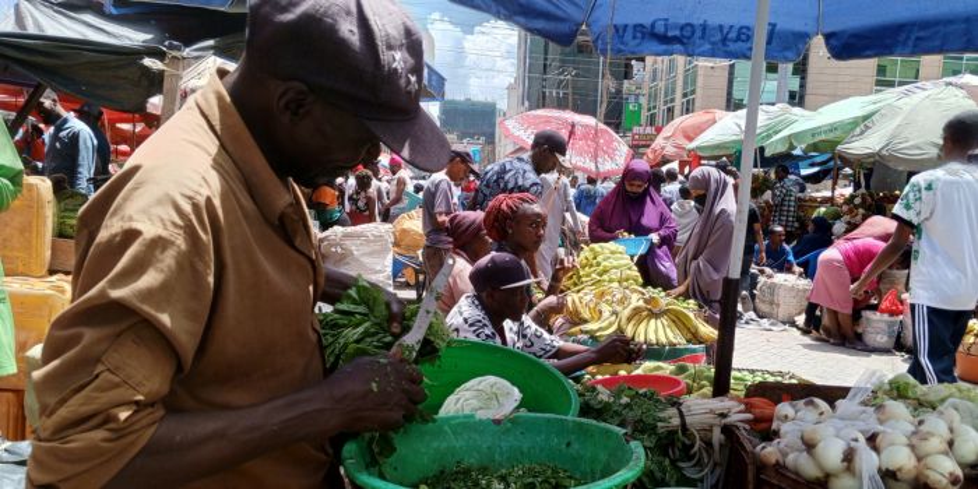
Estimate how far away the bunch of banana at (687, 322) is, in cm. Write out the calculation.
Edge pixels: (666, 306), (712, 342)
Actual size ≈ 39.6 cm
Size in pixels = √((712 - 666)² + (342 - 306)²) = 58 px
Focal length ≈ 700 px
Depth = focal length × actual size / size in pixels = 700 × 39.6 / 58 = 477.9 cm
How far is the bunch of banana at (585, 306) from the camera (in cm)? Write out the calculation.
Edge pixels: (565, 308), (611, 308)
Actual size ≈ 33.9 cm
Size in pixels = 611 - 565 = 46 px
Depth = focal length × actual size / size in pixels = 700 × 33.9 / 46 = 515.9 cm
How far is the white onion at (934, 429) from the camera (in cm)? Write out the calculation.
Edge pixels: (917, 423), (951, 433)
Actual size ≈ 10.5 cm
Size in pixels = √((951 - 917)² + (433 - 423)²) = 35 px
Depth = focal length × actual size / size in pixels = 700 × 10.5 / 35 = 210.0 cm
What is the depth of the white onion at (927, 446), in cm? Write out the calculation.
Edge pixels: (910, 444), (949, 444)
Actual size ≈ 11.4 cm
Size in pixels = 949 - 910 = 39 px
Depth = focal length × actual size / size in pixels = 700 × 11.4 / 39 = 204.6 cm
